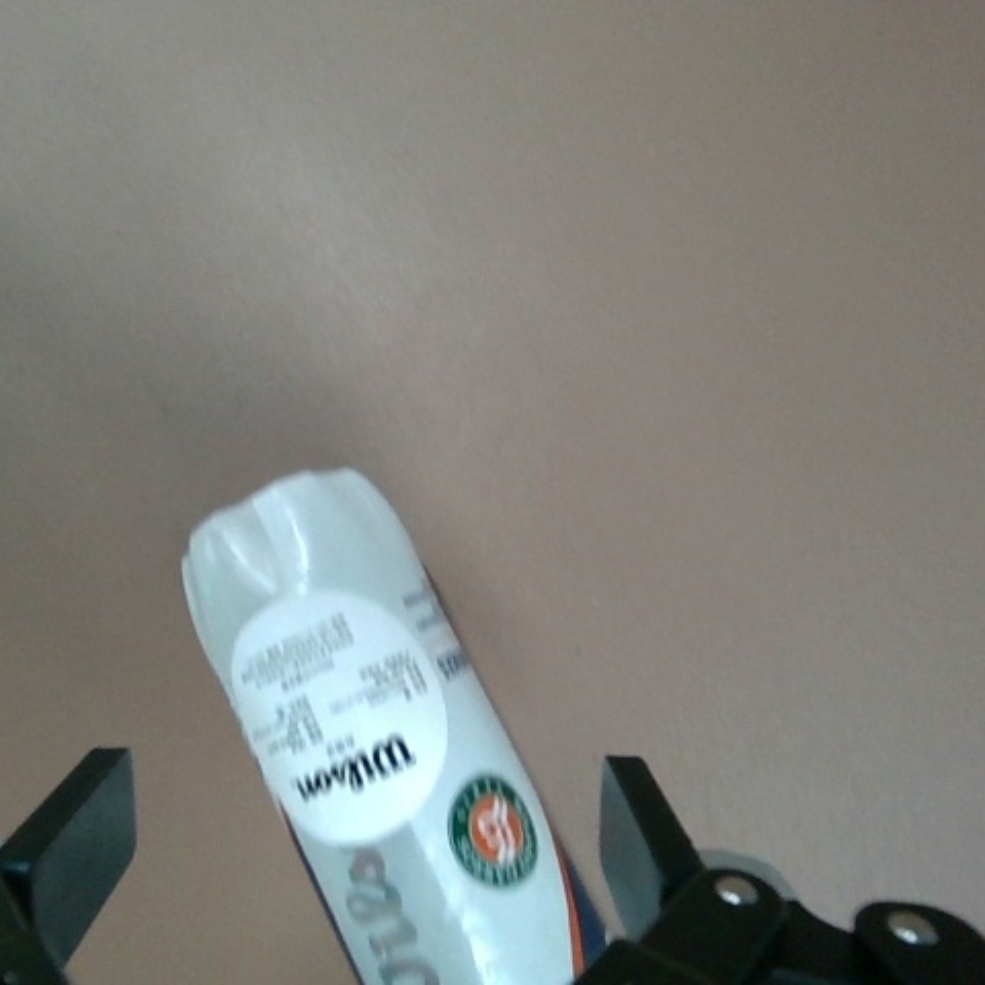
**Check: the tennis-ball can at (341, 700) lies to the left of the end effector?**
yes

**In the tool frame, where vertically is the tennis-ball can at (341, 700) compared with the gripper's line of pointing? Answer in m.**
up: 0.003

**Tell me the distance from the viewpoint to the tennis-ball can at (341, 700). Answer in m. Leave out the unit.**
0.217

